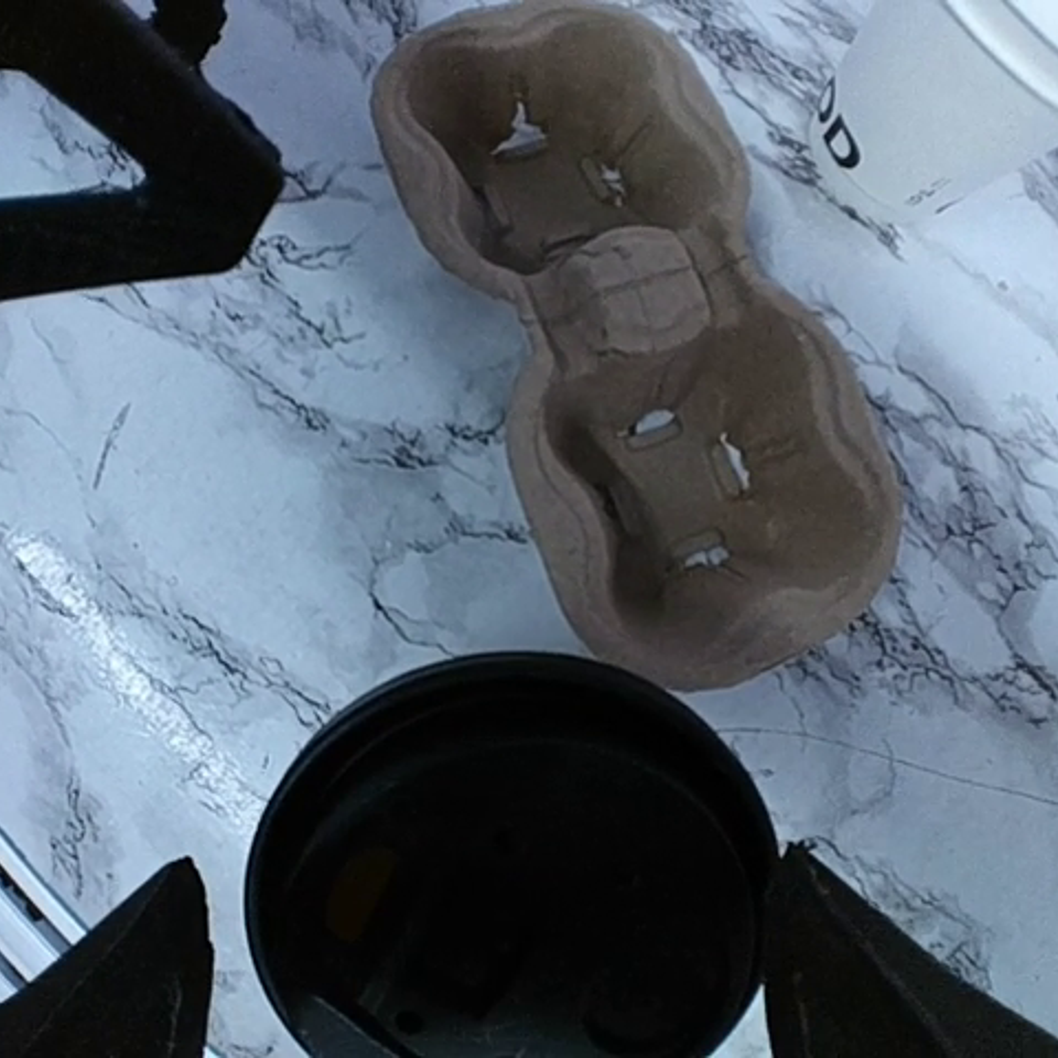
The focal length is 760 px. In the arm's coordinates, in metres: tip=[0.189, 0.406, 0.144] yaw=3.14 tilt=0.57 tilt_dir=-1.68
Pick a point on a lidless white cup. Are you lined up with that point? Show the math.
Lidless white cup: at (951, 93)
Going straight down, the gripper lands at: (486, 896)
Gap right in the picture ≈ 0.143 m
Gap up in the picture ≈ 0.183 m
Picture right, in the arm's axes = (cos(yaw), sin(yaw)) = (cos(3.14), sin(3.14)) = (-1.000, 0.002)
Picture up, in the arm's axes = (-sin(yaw), cos(yaw)) = (-0.002, -1.000)
Move = gap right × picture right + gap up × picture up = 0.143 × (-1.000, 0.002) + 0.183 × (-0.002, -1.000) = (-0.143, -0.183) m
Goal = tip + move = (0.189, 0.406) + (-0.143, -0.183) = (0.046, 0.223) m
Distance to move = √((-0.143)² + (-0.183)²) = 0.232 m
Lined up (within 0.02 m)? 0.232 ≥ 0.02, so no
